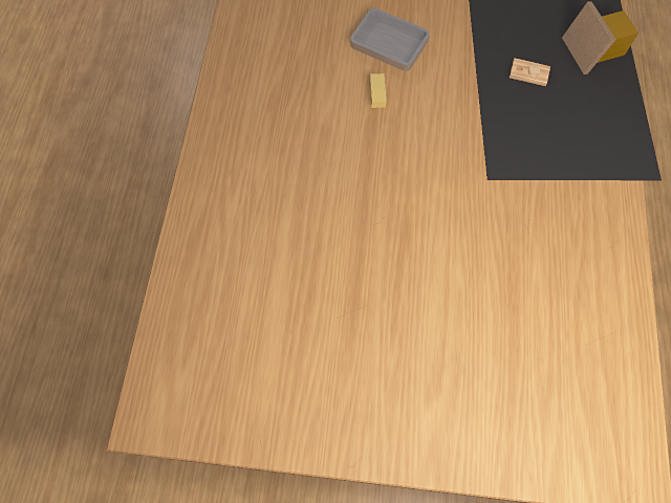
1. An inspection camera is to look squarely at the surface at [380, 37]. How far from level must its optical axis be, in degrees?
about 90°
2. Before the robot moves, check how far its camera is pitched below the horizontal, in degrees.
about 67°
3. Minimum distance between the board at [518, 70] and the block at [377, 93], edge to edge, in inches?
about 8.6 in
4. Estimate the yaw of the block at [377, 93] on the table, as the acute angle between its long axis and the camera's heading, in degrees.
about 1°
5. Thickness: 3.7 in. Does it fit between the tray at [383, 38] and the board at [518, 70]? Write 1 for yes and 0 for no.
1
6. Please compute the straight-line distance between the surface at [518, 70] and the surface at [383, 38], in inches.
about 9.6 in
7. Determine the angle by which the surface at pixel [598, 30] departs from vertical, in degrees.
about 15°
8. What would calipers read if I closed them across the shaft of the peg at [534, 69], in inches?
about 0.7 in
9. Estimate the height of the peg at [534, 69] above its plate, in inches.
about 0.3 in
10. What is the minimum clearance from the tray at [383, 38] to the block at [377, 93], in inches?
about 1.3 in
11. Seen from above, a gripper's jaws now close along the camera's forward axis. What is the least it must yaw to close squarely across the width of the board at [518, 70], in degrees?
about 17°
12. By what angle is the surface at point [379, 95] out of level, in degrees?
about 1°
